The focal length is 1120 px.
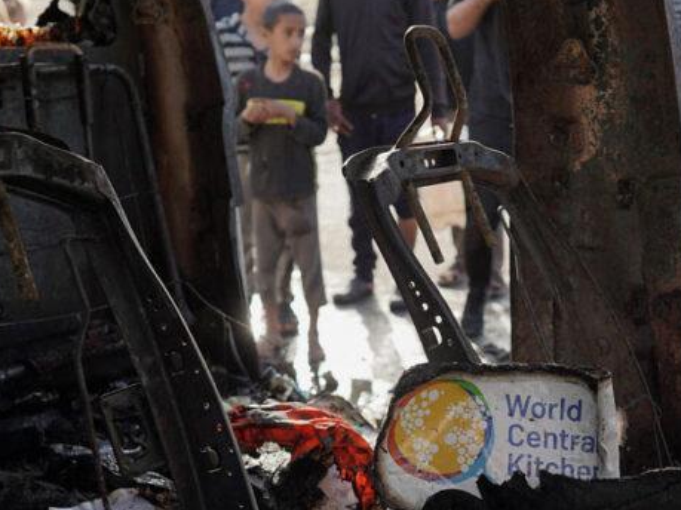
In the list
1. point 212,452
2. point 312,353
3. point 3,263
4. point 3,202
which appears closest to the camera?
point 3,202

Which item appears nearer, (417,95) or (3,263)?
(3,263)

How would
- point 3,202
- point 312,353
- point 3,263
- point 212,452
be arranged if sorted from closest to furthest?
point 3,202
point 212,452
point 3,263
point 312,353

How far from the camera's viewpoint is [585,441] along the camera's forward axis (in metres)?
2.74

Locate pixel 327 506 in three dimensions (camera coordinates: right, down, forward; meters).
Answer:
(-0.04, 0.76, 3.33)

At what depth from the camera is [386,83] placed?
6.58 m

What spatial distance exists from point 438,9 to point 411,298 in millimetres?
4313

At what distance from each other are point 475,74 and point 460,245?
1107mm

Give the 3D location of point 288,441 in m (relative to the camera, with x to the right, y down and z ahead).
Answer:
(-0.17, 0.60, 3.57)

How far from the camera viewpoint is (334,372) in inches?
229

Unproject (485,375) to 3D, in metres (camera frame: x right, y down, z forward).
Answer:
(0.37, 0.31, 2.80)

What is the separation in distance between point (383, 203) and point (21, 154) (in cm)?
116

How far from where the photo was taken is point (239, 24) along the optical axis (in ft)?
22.6

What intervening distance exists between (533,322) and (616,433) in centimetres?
82

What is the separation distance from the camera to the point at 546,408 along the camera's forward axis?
9.05 feet

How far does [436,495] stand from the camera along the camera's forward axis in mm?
2587

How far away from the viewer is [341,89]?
6837 mm

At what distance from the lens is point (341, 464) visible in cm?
347

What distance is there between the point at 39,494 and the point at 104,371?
0.99 m

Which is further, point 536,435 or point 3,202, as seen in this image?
point 536,435

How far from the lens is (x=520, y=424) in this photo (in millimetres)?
2754

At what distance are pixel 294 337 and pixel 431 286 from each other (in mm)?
3457

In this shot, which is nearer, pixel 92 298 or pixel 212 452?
pixel 212 452
